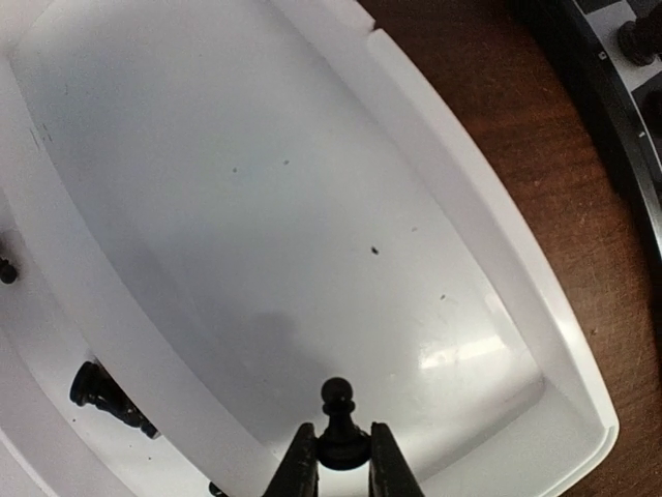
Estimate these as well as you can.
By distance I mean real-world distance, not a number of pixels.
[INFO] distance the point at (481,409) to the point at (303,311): 0.075 m
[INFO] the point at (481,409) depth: 0.113 m
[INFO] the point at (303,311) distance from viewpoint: 0.107 m
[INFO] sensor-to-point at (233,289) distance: 0.106 m
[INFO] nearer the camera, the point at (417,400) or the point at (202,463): The point at (202,463)
